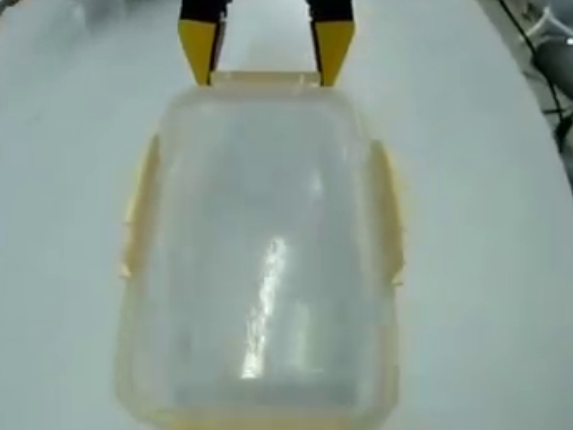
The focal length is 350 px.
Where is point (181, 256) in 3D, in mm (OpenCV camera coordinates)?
(-61, 23, 198)

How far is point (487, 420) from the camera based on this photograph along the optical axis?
6.93 inches

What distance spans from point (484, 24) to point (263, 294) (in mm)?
536

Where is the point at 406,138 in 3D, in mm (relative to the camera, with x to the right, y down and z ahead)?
(104, -69, 293)

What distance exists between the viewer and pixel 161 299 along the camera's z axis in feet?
0.605

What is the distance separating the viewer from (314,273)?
7.64 inches

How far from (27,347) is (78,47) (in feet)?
1.431

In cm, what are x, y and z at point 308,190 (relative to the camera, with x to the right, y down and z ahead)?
(1.4, -1.6, 22.3)

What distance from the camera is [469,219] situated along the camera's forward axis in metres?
0.252

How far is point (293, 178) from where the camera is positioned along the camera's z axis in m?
0.227

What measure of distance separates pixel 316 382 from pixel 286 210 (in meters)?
0.102

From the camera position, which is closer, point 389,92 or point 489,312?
point 489,312

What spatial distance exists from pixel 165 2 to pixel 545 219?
1.890 ft

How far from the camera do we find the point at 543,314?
21.1 cm

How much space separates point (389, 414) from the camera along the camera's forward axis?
0.182 m

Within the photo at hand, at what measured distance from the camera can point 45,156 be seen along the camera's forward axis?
304 millimetres

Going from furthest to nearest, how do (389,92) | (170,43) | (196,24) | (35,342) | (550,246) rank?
(170,43), (389,92), (550,246), (35,342), (196,24)

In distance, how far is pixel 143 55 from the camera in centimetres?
38.1

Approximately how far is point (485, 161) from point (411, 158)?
0.076 m

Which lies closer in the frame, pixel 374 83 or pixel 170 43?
pixel 374 83

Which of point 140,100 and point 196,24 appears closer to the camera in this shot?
point 196,24

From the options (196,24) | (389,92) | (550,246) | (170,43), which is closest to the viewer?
(196,24)

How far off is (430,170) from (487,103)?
139 mm
